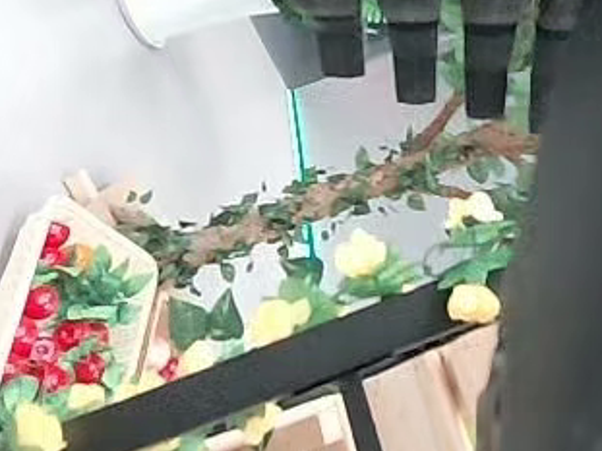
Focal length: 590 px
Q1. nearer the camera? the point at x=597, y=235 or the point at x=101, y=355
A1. the point at x=597, y=235

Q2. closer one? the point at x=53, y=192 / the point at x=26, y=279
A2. the point at x=26, y=279

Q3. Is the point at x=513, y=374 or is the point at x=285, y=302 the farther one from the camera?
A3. the point at x=285, y=302

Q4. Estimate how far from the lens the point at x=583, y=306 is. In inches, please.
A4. about 2.7 inches

